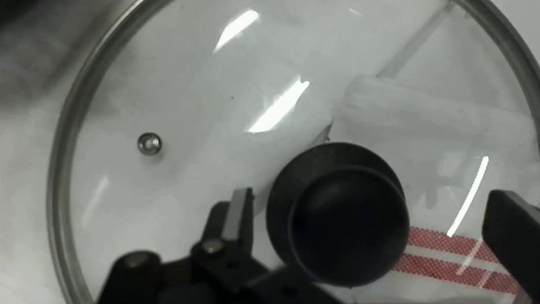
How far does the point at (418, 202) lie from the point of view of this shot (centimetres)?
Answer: About 21.9 centimetres.
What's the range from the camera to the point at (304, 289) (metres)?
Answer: About 0.091 metres.
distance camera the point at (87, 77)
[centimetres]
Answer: About 19.4 centimetres.
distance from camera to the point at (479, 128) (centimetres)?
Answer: About 21.9 centimetres.
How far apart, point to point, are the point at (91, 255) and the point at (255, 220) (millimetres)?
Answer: About 79 millimetres.
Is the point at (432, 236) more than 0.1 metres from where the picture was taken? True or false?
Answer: True.
